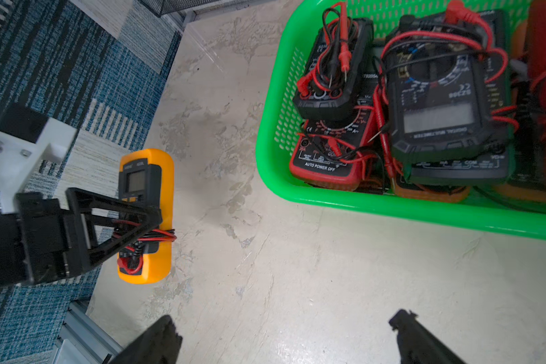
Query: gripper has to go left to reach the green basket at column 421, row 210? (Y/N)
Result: N
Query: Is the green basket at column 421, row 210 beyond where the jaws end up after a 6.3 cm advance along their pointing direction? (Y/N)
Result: Y
